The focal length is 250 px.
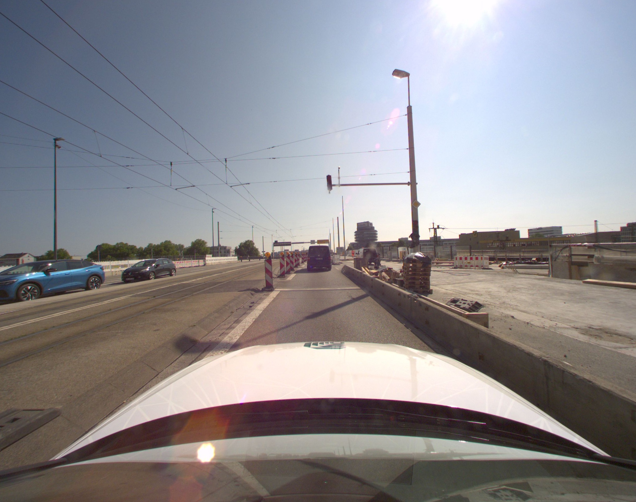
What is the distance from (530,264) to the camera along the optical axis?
836 inches

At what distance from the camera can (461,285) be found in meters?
10.2

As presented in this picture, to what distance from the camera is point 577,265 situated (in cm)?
1091

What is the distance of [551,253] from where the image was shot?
38.9 feet

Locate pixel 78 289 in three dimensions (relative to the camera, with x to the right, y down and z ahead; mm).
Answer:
(-11104, 1752, 11718)

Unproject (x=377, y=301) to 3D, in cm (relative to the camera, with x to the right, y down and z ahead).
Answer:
(177, 146, 727)

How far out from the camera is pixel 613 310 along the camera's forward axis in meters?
5.69

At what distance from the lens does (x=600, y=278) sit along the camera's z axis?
385 inches

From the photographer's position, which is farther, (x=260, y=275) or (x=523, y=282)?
(x=260, y=275)

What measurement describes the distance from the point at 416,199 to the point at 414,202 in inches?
7.6

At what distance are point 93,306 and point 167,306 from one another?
2.48 meters

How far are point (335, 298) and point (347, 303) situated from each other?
81 centimetres

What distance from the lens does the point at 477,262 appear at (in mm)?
25137

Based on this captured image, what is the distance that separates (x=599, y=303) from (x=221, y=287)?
1187cm

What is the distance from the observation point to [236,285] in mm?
10336

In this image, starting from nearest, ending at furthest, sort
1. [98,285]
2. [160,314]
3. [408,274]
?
[160,314] → [408,274] → [98,285]

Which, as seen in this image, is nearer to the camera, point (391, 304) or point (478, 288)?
point (391, 304)

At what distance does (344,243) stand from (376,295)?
39904 mm

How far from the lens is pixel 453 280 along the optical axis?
38.1ft

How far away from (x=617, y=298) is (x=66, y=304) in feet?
52.8

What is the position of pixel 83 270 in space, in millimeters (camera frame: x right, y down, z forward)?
(-11207, 902, 12032)

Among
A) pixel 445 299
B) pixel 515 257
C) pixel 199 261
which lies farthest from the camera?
pixel 199 261

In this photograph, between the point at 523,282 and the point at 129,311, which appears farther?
the point at 523,282
